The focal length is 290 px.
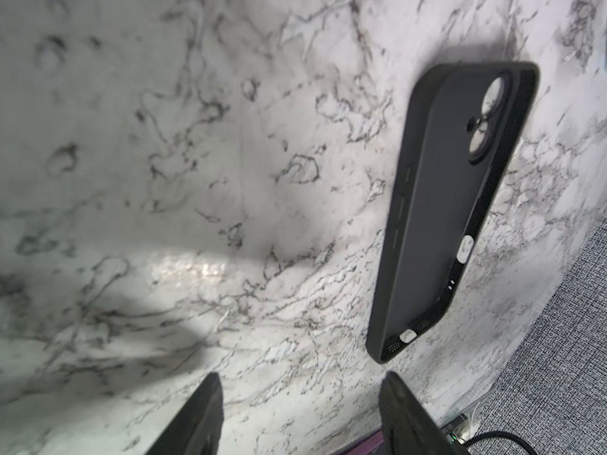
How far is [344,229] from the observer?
0.116 meters

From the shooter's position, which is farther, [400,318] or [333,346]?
[400,318]

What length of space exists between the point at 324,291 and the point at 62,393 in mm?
89

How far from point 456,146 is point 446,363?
0.256 m

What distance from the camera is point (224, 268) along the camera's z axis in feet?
0.293

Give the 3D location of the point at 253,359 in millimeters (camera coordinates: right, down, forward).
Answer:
(-20, 49, 116)

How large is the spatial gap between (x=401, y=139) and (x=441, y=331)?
196 millimetres

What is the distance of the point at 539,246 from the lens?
332 mm

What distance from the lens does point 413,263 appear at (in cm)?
15.7

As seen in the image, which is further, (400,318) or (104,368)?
(400,318)

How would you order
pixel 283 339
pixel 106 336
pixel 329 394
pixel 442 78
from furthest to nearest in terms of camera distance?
pixel 329 394 → pixel 283 339 → pixel 442 78 → pixel 106 336

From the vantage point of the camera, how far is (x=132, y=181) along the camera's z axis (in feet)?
0.210

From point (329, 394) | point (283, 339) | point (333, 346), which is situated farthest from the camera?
point (329, 394)

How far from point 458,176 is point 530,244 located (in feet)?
0.747

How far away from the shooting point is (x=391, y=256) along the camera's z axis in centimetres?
13.4

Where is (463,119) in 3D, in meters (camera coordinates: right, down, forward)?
(0.069, -0.044, 0.127)

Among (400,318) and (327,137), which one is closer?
(327,137)

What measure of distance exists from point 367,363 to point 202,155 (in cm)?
16.3

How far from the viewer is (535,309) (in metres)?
0.536

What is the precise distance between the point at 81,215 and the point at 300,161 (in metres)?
0.056

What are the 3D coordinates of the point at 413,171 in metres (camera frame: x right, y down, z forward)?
(0.042, -0.020, 0.113)

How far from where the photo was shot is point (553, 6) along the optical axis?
0.135m

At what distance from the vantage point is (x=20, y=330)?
2.50 inches
